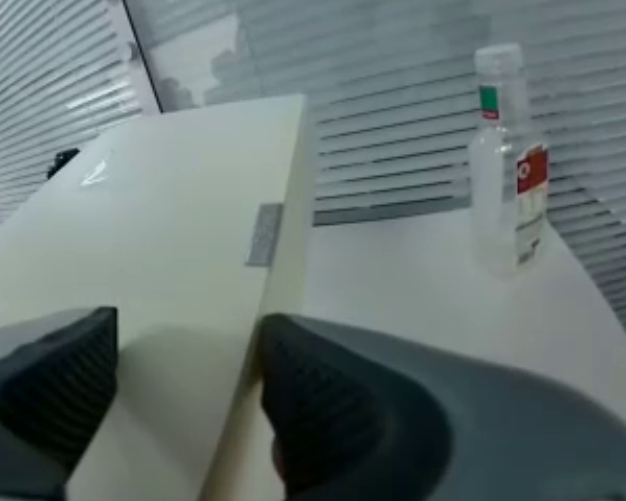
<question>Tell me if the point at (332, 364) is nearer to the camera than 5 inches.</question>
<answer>Yes</answer>
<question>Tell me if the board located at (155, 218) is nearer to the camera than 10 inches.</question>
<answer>Yes</answer>
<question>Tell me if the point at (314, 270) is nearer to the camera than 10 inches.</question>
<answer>No</answer>
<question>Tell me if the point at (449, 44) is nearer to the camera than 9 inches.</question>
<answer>No</answer>
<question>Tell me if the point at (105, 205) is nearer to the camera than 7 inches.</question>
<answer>Yes</answer>
